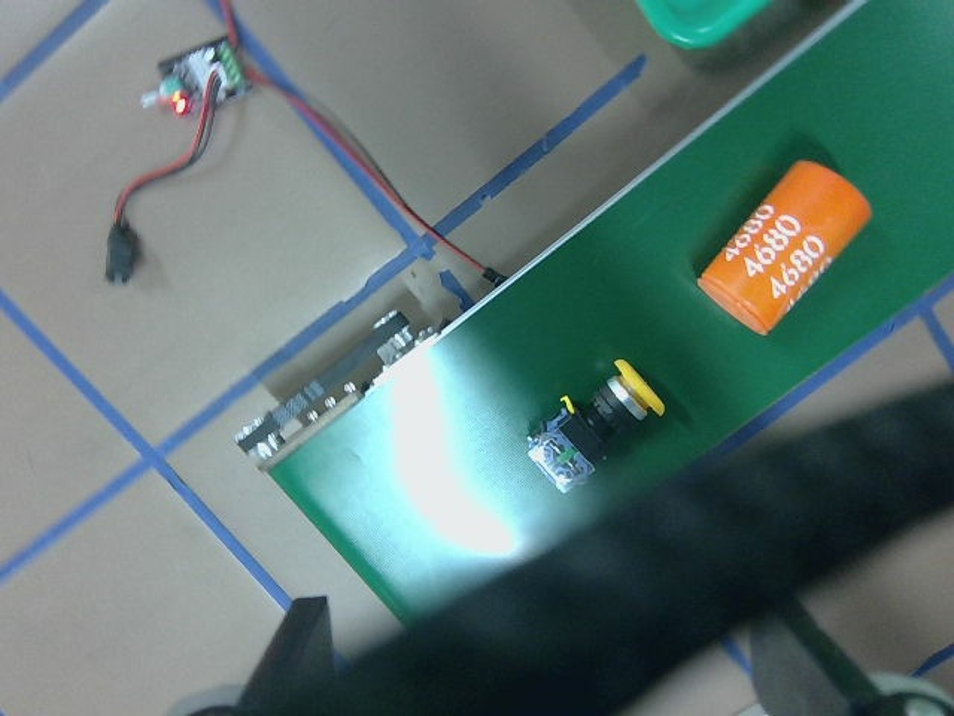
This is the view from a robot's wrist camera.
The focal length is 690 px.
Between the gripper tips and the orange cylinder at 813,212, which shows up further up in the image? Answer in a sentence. The orange cylinder at 813,212 is further up in the image.
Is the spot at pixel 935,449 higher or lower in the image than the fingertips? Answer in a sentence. The spot at pixel 935,449 is higher in the image.
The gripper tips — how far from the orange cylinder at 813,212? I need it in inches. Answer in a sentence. The gap from the gripper tips to the orange cylinder at 813,212 is around 10.9 inches.
